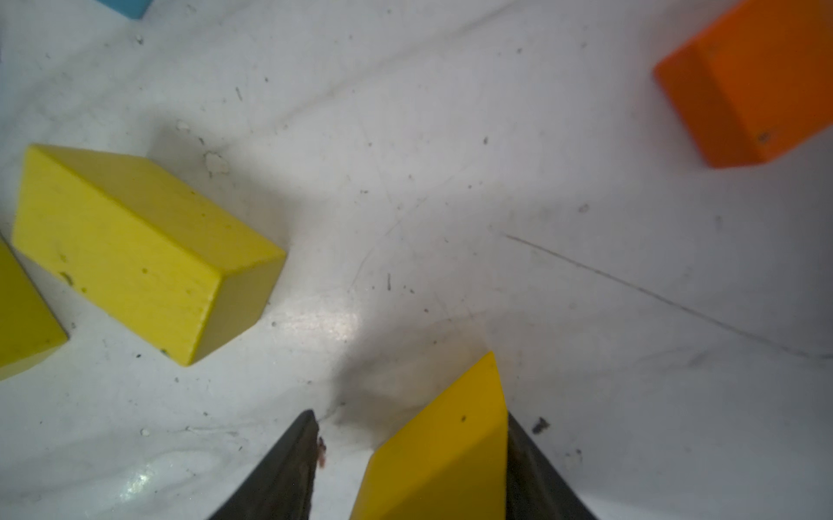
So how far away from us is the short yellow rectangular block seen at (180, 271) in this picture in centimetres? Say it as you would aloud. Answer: Seven centimetres.
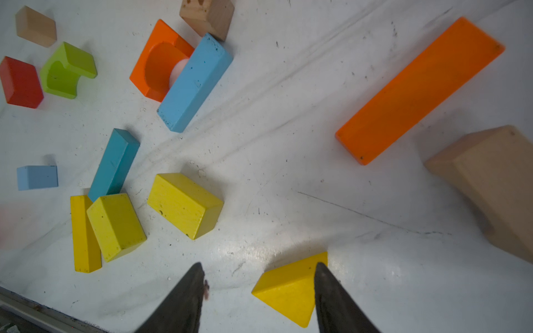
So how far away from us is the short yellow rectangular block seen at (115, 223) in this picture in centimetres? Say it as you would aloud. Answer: Nineteen centimetres.
